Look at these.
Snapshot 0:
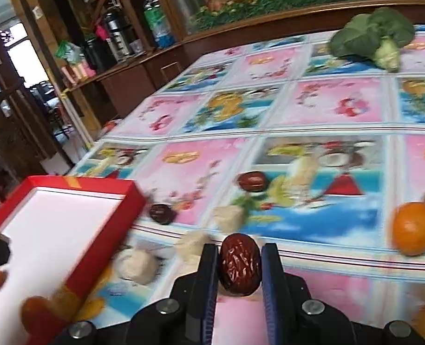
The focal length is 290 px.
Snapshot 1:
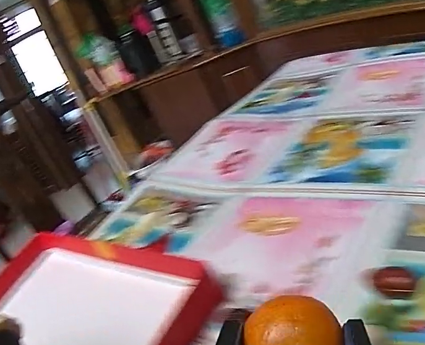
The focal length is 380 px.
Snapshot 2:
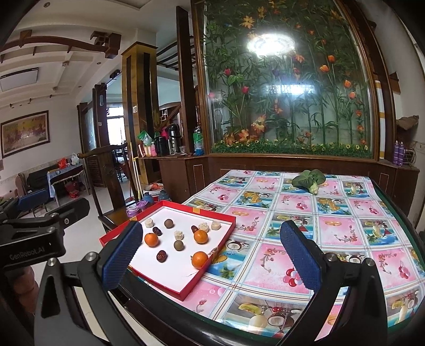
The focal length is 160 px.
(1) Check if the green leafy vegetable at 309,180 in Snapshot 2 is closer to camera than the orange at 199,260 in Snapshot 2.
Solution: no
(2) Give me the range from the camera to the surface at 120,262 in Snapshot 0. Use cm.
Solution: 22.4
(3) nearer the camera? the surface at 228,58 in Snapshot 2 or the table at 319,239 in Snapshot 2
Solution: table at 319,239 in Snapshot 2
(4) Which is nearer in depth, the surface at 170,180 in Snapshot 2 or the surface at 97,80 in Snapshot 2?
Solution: surface at 170,180 in Snapshot 2
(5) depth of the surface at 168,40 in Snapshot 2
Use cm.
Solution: 220.9
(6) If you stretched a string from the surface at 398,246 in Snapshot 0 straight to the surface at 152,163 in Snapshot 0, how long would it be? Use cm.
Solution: 27.6
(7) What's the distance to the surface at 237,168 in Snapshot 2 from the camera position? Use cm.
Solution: 154.5
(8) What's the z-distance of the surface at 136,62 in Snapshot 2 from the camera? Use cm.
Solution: 170.0
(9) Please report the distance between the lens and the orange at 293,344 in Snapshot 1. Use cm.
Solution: 9.7
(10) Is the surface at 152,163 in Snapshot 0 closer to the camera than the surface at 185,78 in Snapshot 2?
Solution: yes
